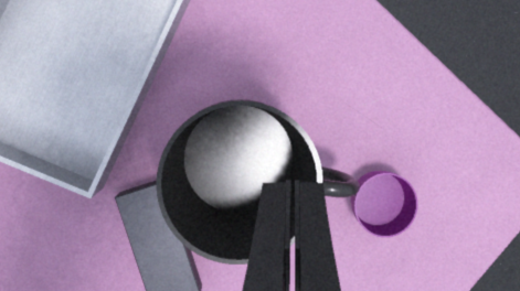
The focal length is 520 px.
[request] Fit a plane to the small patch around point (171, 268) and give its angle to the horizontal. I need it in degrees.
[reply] 0
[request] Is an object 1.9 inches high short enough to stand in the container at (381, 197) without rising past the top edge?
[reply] no
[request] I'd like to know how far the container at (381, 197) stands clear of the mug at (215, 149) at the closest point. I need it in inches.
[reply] 0.7
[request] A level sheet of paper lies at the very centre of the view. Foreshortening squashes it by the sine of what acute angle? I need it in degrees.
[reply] 82
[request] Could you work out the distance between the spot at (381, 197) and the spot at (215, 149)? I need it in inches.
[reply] 5.3
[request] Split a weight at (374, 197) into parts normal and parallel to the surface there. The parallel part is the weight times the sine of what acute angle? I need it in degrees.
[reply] 0
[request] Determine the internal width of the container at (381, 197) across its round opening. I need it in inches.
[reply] 1.8
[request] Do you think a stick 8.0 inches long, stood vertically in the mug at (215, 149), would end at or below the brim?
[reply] no
